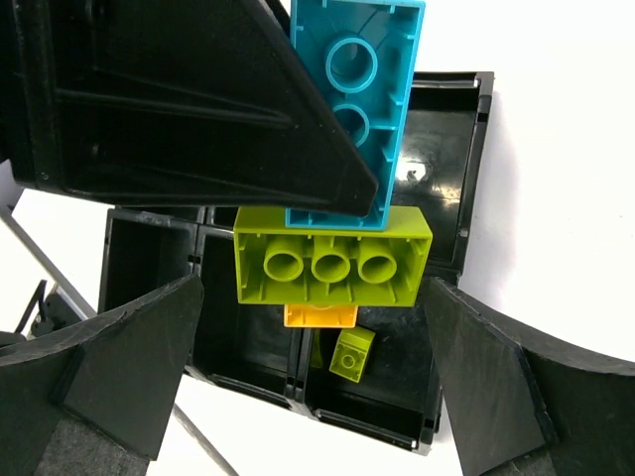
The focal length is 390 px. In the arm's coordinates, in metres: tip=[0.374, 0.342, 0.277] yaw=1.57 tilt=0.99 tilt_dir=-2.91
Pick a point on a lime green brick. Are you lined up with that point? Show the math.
Lime green brick: at (285, 265)
Going straight down, the gripper lands at: (311, 284)
Offset right in the picture ~ -0.001 m
Offset up in the picture ~ 0.007 m
Picture right, in the arm's axes = (cos(yaw), sin(yaw)) = (cos(1.57), sin(1.57)) = (0.001, 1.000)
Picture up, in the arm's axes = (-sin(yaw), cos(yaw)) = (-1.000, 0.001)
Move = offset right * picture right + offset up * picture up = -0.001 * (0.001, 1.000) + 0.007 * (-1.000, 0.001) = (-0.007, -0.001) m
Goal = tip + move = (0.374, 0.342) + (-0.007, -0.001) = (0.367, 0.341) m
Distance to move = sqrt((-0.007)**2 + (-0.001)**2) = 0.007 m
Lined up (within 0.02 m)? 0.007 < 0.02, so yes
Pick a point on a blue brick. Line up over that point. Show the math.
Blue brick: at (355, 45)
Going straight down, the gripper lands at: (311, 284)
Offset right in the picture ~ 0.032 m
Offset up in the picture ~ 0.064 m
Picture right, in the arm's axes = (cos(yaw), sin(yaw)) = (cos(1.57), sin(1.57)) = (0.001, 1.000)
Picture up, in the arm's axes = (-sin(yaw), cos(yaw)) = (-1.000, 0.001)
Move = offset right * picture right + offset up * picture up = 0.032 * (0.001, 1.000) + 0.064 * (-1.000, 0.001) = (-0.064, 0.032) m
Goal = tip + move = (0.374, 0.342) + (-0.064, 0.032) = (0.310, 0.374) m
Distance to move = sqrt((-0.064)**2 + 0.032**2) = 0.072 m
Lined up already (within 0.02 m)? 0.072 >= 0.02, so no
